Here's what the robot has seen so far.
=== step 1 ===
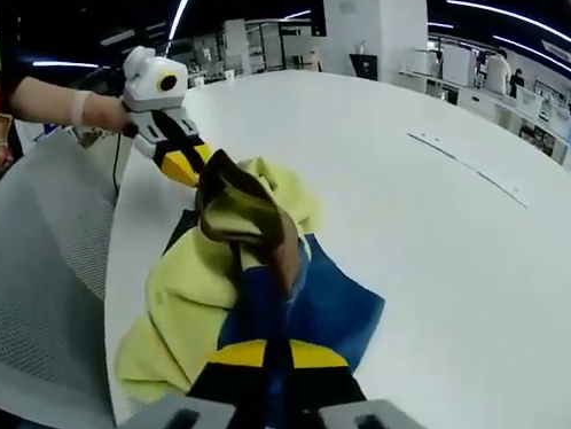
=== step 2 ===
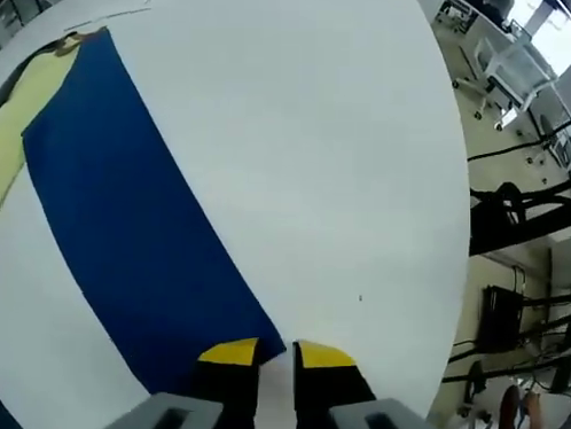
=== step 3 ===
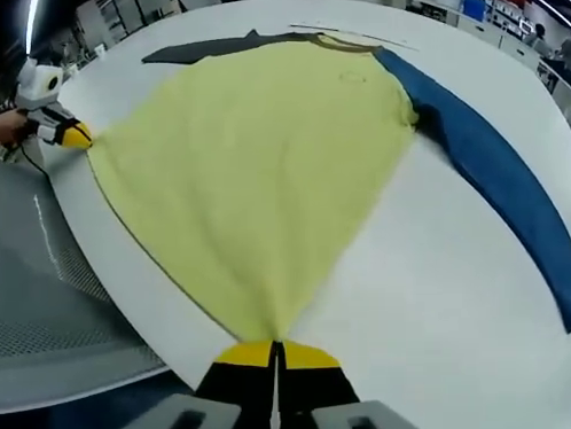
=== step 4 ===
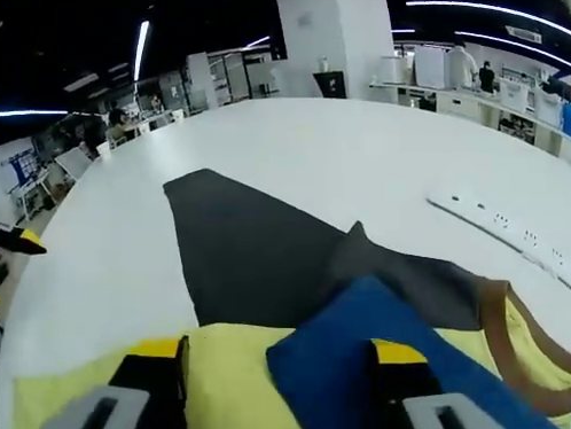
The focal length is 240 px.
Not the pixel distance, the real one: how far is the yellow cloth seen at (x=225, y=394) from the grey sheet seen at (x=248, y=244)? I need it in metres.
0.135 m
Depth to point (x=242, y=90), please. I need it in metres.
5.450 m
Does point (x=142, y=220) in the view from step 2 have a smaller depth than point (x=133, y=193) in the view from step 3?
yes
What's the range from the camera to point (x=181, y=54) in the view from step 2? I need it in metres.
0.185 m
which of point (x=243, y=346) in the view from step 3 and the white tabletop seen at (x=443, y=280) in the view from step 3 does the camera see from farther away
the white tabletop seen at (x=443, y=280) in the view from step 3
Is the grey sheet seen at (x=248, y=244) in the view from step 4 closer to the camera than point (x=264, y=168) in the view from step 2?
no
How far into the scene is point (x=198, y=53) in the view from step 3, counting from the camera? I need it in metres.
0.392 m
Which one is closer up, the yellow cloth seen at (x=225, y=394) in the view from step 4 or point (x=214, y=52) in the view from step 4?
the yellow cloth seen at (x=225, y=394) in the view from step 4
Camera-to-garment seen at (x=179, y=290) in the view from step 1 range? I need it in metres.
0.152 m
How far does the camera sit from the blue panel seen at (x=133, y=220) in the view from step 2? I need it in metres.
0.126 m
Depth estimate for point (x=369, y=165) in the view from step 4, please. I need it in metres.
0.337 m
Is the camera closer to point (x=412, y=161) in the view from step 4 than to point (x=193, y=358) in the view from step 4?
no
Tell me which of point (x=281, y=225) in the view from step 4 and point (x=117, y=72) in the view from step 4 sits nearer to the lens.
point (x=281, y=225) in the view from step 4
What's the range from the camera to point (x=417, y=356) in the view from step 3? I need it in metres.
0.106 m
